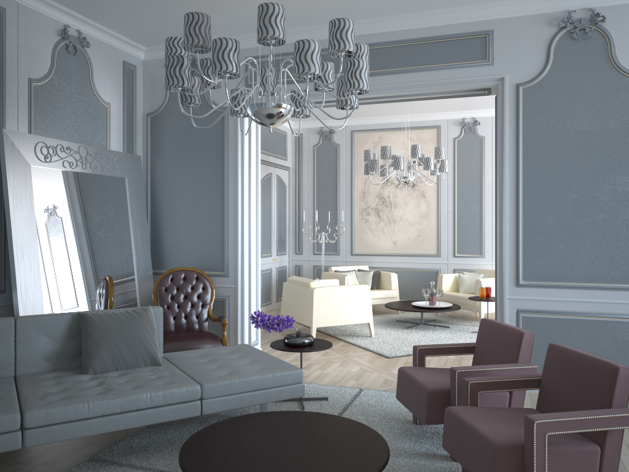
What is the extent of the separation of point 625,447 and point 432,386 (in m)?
1.12

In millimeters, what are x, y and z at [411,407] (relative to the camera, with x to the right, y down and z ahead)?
(516, 961, 2889)

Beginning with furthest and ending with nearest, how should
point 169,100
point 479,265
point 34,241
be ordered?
1. point 479,265
2. point 169,100
3. point 34,241

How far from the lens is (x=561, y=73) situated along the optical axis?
3.78 meters

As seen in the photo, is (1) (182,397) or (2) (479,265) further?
(2) (479,265)

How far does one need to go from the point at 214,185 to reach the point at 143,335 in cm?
183

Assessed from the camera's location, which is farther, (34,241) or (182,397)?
(34,241)

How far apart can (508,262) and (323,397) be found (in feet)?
5.30

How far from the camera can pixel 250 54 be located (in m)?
4.55

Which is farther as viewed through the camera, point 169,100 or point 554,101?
point 169,100

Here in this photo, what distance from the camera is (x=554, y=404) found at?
241 centimetres

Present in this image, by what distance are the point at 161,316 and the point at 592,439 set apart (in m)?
2.38

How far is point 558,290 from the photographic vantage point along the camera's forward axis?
3783mm

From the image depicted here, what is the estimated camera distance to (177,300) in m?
4.40

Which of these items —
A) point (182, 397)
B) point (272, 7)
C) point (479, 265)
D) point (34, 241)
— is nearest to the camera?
point (272, 7)

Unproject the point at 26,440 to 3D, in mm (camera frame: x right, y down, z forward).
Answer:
(-1241, 920, 2344)

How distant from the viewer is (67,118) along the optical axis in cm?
404

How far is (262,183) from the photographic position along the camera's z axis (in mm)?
7374

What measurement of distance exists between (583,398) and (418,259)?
548 centimetres

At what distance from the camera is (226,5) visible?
3.89 meters

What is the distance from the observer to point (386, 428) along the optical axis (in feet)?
10.3

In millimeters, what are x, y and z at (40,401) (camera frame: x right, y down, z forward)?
(-1253, 800, 2488)

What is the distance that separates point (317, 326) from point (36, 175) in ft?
9.53
